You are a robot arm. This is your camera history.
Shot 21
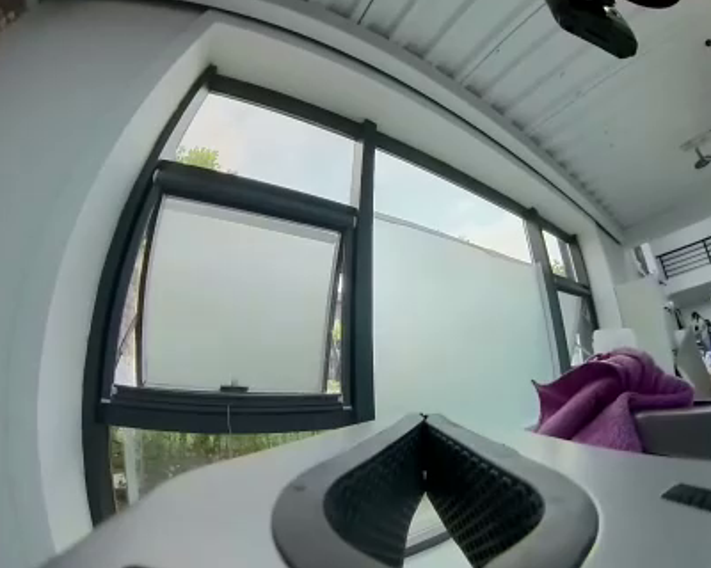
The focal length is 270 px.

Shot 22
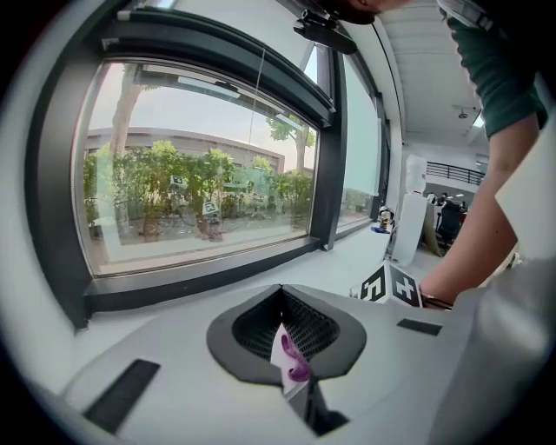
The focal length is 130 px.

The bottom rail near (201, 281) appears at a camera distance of 0.3 meters.
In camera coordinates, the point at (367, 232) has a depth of 1.1 meters.
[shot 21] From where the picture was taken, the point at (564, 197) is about 2.0 meters away.
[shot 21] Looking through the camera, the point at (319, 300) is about 1.3 meters away.
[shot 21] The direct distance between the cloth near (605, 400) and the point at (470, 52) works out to 1.9 meters.
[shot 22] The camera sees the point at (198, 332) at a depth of 0.2 meters.
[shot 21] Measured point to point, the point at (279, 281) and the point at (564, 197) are 2.5 meters apart.
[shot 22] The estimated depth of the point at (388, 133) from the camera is 2.0 meters.
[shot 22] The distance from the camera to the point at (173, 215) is 0.3 meters.
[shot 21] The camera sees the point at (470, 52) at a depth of 1.2 meters.
